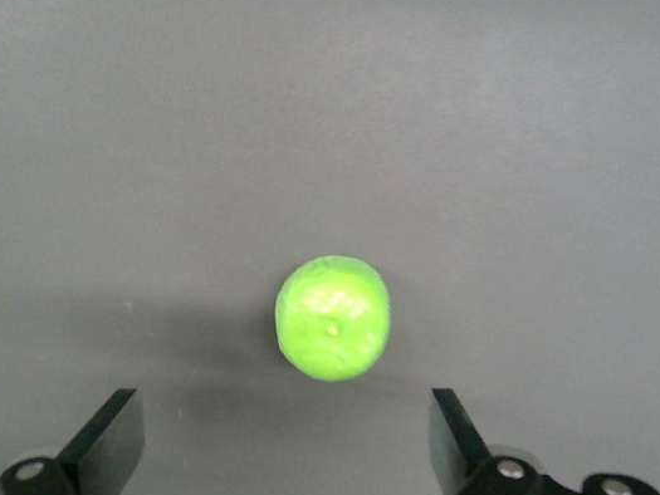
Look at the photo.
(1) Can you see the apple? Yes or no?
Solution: Yes
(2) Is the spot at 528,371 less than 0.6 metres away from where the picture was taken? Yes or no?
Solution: Yes
